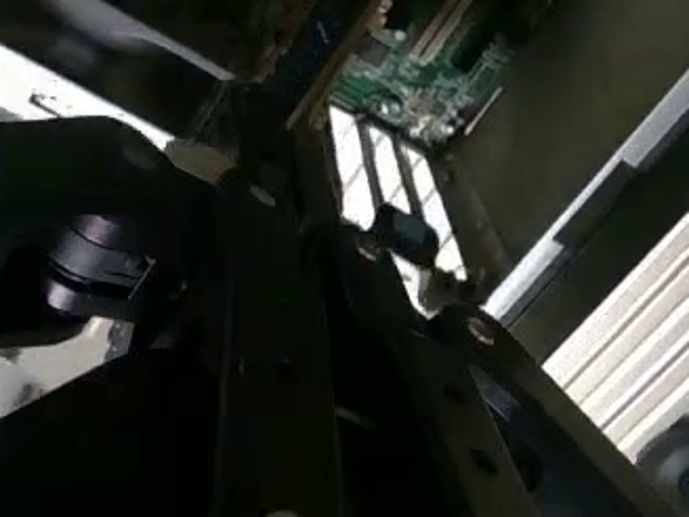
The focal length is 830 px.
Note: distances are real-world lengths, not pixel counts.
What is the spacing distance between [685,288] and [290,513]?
1.483ft

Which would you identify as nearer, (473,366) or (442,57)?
(473,366)

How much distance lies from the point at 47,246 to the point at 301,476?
0.153ft

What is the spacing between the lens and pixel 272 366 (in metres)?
0.082

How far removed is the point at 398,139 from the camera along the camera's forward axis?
0.401 m

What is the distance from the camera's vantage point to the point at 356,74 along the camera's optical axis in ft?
1.264

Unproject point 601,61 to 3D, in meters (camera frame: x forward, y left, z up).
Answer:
(0.326, -0.098, 0.076)

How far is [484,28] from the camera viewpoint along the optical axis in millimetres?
374

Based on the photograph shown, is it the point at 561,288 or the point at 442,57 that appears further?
the point at 442,57

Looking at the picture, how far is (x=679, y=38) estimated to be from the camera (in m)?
0.289

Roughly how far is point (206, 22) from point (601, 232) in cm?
14.1

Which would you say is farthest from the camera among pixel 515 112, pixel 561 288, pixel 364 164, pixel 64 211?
pixel 515 112

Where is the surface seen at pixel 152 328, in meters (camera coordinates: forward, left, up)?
(0.109, 0.025, -0.009)

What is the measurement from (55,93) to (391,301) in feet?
0.467

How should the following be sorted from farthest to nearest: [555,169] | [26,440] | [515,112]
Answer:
[515,112] → [555,169] → [26,440]

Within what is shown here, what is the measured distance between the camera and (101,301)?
0.345 ft

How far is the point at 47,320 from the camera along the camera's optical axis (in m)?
0.102

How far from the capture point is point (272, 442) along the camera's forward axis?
0.073 meters

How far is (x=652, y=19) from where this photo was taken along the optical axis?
30.8 centimetres

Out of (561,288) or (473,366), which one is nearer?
(473,366)

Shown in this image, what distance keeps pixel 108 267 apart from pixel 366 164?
0.813 ft

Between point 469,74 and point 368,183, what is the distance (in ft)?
0.308

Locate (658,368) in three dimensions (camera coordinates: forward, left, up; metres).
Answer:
(0.520, -0.182, -0.063)
